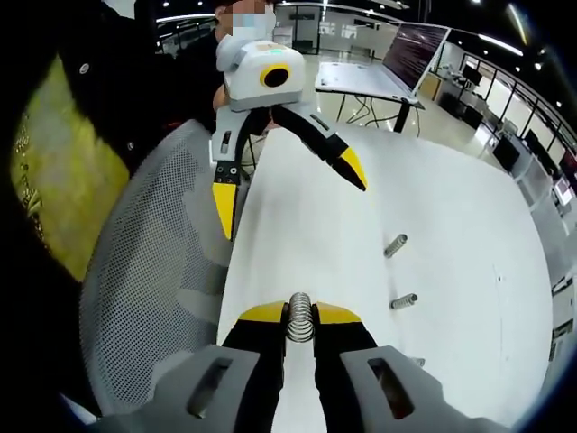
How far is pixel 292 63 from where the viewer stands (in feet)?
0.411

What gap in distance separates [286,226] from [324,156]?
5.82 inches

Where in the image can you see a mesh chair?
(154, 289)

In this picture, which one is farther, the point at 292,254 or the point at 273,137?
the point at 273,137

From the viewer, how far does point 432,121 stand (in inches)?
94.04

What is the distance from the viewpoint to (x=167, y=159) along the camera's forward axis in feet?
0.685

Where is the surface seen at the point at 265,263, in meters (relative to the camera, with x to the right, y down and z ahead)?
(-0.046, 0.065, 0.279)

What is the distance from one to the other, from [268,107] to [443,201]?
1.384 ft

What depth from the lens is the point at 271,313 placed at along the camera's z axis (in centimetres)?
9.4

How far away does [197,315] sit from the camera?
0.232m

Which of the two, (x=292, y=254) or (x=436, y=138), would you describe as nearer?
(x=292, y=254)

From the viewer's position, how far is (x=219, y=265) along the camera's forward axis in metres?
0.293

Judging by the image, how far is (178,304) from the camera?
207 mm

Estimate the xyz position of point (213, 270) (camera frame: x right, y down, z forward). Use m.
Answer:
(-0.134, 0.080, 0.280)

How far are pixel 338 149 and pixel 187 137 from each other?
21.6 centimetres

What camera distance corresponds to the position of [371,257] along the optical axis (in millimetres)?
285

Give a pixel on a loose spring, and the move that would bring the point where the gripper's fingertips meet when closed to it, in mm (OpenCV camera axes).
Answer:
(299, 319), offset (-2, -5, -26)

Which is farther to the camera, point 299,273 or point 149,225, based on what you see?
point 299,273

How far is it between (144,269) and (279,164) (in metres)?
0.325
